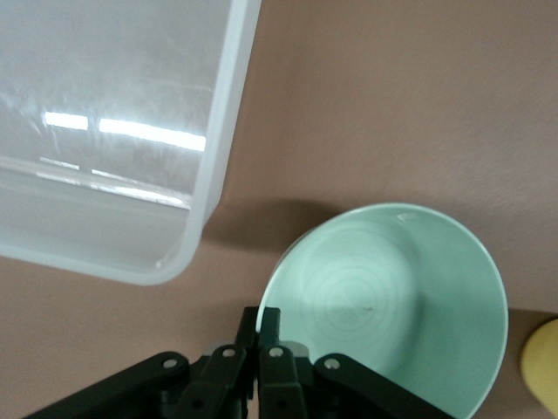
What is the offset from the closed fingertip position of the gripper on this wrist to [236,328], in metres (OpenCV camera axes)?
(-0.017, 0.007, 0.037)

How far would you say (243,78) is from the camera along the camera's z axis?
18.3 centimetres

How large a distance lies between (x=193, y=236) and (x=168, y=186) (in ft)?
0.36

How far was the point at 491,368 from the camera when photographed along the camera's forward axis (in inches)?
5.84

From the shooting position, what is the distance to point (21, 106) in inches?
7.21

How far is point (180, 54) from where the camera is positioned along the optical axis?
0.602ft

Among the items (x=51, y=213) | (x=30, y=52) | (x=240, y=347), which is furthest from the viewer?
(x=30, y=52)

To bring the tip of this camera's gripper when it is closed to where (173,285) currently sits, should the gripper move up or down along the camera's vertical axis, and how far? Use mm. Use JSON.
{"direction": "up", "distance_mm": 20}

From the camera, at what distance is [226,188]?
0.19m

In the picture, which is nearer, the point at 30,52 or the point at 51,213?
the point at 51,213

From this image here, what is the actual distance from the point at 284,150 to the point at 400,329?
0.399 feet

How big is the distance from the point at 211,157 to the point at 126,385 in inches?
2.80

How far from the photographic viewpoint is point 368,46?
18.7cm

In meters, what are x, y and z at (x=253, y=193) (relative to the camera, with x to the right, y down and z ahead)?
(-0.016, -0.011, 0.193)

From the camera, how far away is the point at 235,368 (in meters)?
0.11

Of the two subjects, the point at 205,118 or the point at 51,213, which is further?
the point at 205,118

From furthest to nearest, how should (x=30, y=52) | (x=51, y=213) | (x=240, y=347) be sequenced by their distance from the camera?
(x=30, y=52) > (x=51, y=213) > (x=240, y=347)

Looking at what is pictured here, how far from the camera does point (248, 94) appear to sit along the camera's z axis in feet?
0.62

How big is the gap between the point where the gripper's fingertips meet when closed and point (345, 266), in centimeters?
6.1

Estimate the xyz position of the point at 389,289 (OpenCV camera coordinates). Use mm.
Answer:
(61, 43, 191)

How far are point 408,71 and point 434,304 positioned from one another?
0.13 metres

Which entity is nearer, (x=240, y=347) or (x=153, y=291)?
(x=240, y=347)

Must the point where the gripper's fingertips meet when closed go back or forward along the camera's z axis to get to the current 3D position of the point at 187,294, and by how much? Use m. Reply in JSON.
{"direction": "forward", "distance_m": 0.033}

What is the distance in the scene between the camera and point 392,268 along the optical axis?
0.19 meters

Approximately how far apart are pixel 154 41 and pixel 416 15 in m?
0.14

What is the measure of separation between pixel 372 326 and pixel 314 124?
120 millimetres

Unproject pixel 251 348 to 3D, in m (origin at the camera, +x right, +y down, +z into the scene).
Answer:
(-0.012, 0.052, 0.129)
